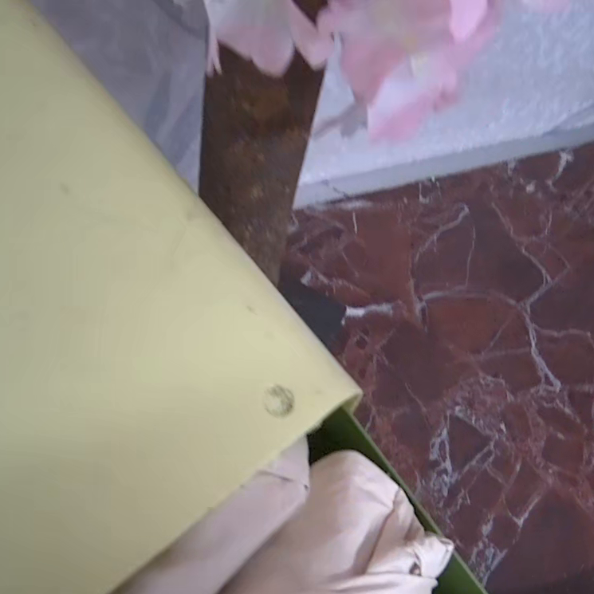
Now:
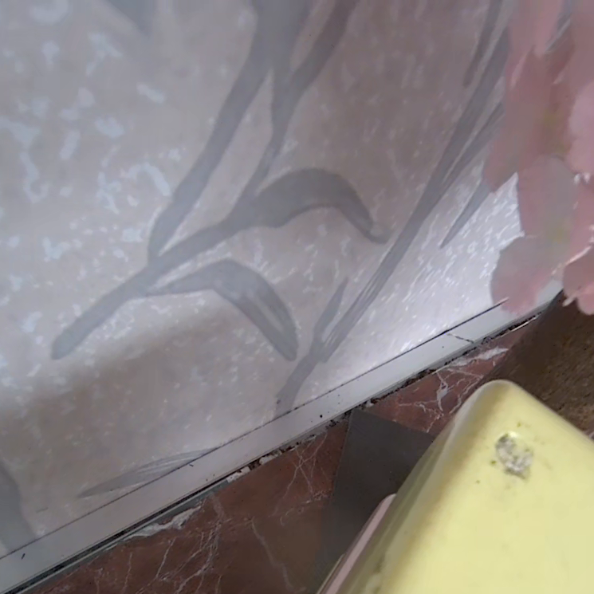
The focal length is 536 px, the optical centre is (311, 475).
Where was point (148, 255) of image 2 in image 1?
out of view
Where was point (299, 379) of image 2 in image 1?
hidden
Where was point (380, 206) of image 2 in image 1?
out of view
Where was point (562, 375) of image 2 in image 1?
[209, 111]
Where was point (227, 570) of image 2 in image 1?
hidden
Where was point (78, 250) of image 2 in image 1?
out of view
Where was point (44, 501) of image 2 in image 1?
out of view
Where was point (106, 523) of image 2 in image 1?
out of view
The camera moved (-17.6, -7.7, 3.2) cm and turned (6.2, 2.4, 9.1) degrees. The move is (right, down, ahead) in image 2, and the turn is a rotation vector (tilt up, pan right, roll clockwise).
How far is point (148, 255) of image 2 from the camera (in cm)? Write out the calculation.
Match in image 1: out of view, so can't triangulate
Depth by eye ~ 24.6 cm
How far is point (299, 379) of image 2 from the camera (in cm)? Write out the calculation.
Match in image 1: hidden, so can't triangulate
Depth by eye ~ 41.2 cm
